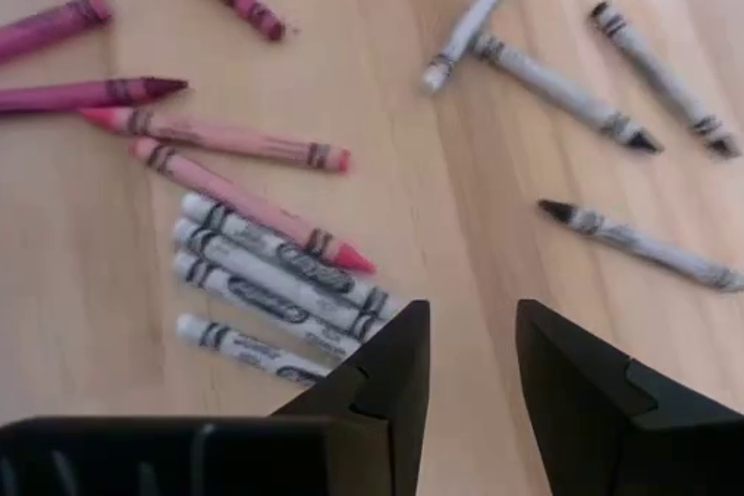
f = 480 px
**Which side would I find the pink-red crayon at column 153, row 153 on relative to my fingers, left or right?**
Left

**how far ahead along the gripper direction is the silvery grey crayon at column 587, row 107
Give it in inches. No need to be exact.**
Around 4 inches

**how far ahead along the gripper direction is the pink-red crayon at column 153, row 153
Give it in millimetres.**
Around 64 millimetres

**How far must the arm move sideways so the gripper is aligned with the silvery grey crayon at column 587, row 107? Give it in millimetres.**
Right by 54 millimetres

